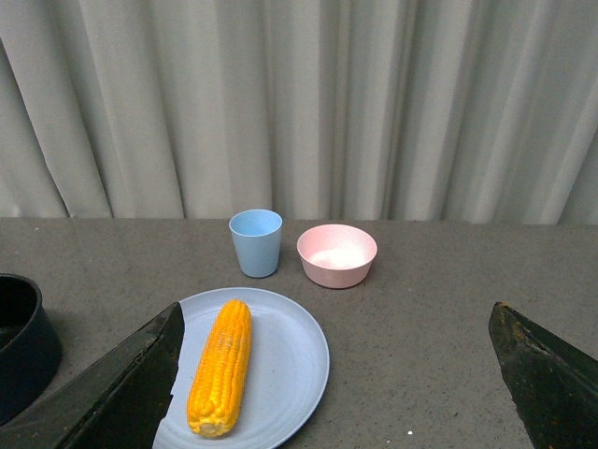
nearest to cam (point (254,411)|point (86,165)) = point (254,411)
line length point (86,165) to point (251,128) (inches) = 12
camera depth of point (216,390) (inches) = 13
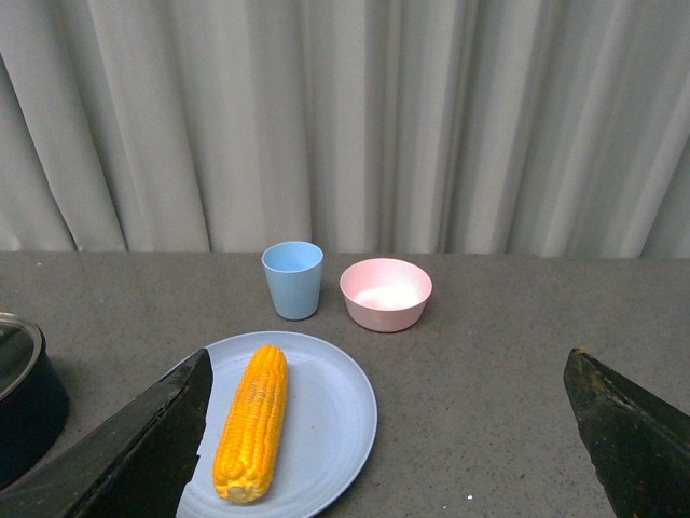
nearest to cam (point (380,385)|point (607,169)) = point (380,385)
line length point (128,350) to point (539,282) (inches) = 23
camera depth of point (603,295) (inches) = 24
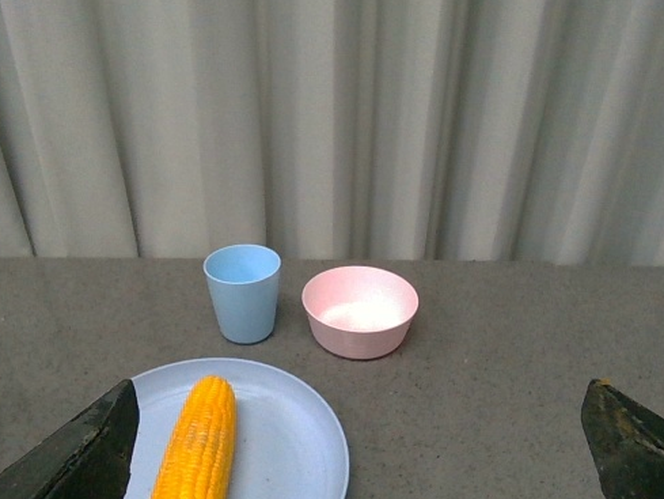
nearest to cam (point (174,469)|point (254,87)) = point (174,469)
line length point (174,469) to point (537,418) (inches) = 12
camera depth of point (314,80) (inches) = 24
